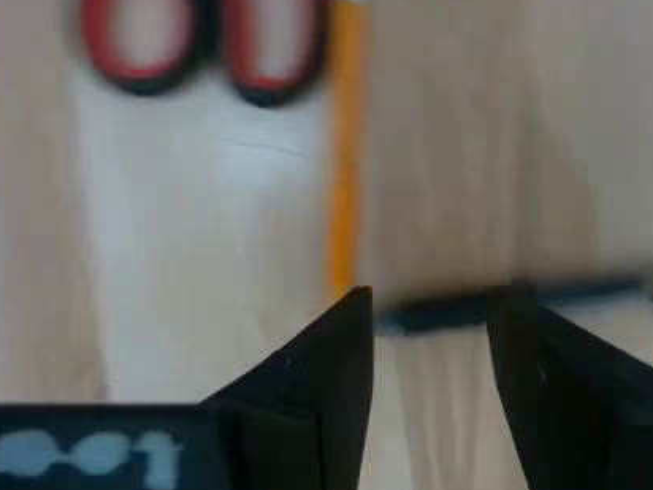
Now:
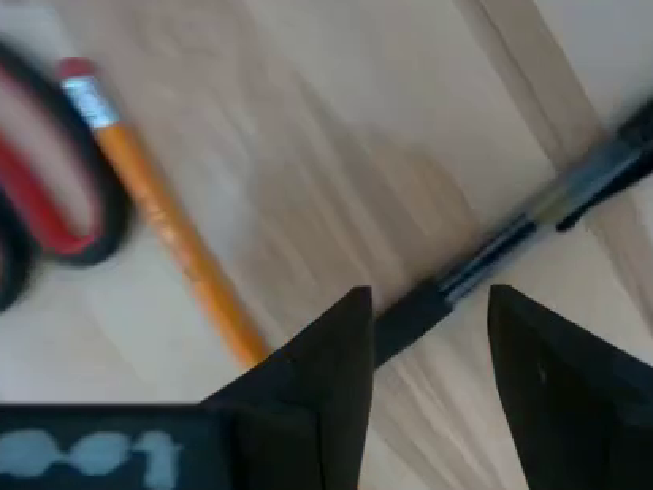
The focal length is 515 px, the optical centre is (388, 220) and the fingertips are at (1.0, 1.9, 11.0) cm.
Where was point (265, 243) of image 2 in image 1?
[411, 178]
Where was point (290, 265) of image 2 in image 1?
[422, 207]
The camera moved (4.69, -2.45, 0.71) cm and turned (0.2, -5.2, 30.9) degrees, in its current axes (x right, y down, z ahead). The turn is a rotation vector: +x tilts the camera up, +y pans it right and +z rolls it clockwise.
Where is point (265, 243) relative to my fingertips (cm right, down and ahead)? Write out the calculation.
In image 1: (411, 178)
Lens distortion: small
With the camera's turn undone = (411, 178) rotated by (-0.2, 5.2, -30.9) degrees = (431, 161)
Shift in x = 431 − 265 = 166 px
Pixels from centre = 431 − 388 = 43 px
Depth = (focal length × move right − pixels from centre × move ahead) ÷ shift = (515 × 4.69 − 43 × 0.71) ÷ 166 = (2415.35 − 30.53) ÷ 166 = 2384.82 ÷ 166 = 14.4 cm
Right of the camera = (x − centre x) × depth ÷ focal length = (265 − 388) × 14.4 ÷ 515 = -3.4 cm
Down from the camera = (y − centre y) × depth ÷ focal length = (243 − 220) × 14.4 ÷ 515 = 0.6 cm
From the fingertips = (right, down, depth) − fingertips = (-3.4, 0.6, 14.4) − (1.0, 1.9, 11.0) = (-4.4, -1.3, 3.4) cm
Between the fingers? no
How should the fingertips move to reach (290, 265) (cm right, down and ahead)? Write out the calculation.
In image 1: (422, 207)
Lens distortion: small
With the camera's turn undone = (422, 207) rotated by (-0.2, 5.2, -30.9) degrees = (456, 180)
Shift in x = 456 − 290 = 166 px
Pixels from centre = 456 − 388 = 68 px
Depth = (focal length × move right − pixels from centre × move ahead) ÷ shift = (515 × 4.69 − 68 × 0.71) ÷ 166 = (2415.35 − 48.28) ÷ 166 = 2367.07 ÷ 166 = 14.3 cm
Right of the camera = (x − centre x) × depth ÷ focal length = (290 − 388) × 14.3 ÷ 515 = -2.7 cm
Down from the camera = (y − centre y) × depth ÷ focal length = (265 − 220) × 14.3 ÷ 515 = 1.2 cm
From the fingertips = (right, down, depth) − fingertips = (-2.7, 1.2, 14.3) − (1.0, 1.9, 11.0) = (-3.7, -0.7, 3.3) cm
Between the fingers? no
